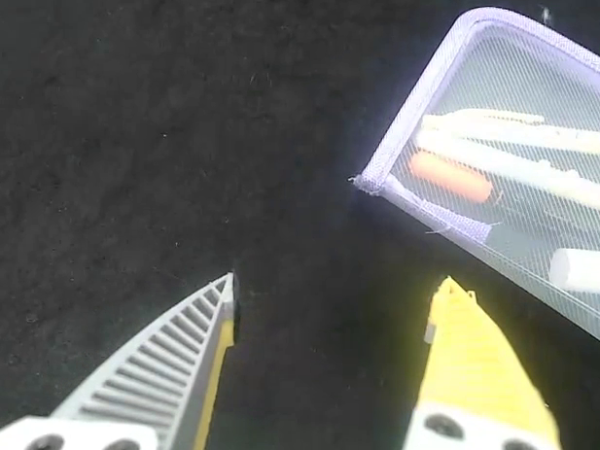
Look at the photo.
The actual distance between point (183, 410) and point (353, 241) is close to 15.1 centimetres.
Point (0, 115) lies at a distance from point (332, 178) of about 17.7 centimetres.
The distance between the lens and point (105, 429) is 7.0 centimetres.
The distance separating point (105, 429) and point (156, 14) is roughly 22.8 centimetres.
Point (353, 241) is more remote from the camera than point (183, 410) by 14.1 centimetres.
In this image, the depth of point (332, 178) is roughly 22.6 centimetres.
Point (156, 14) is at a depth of 23.8 centimetres.
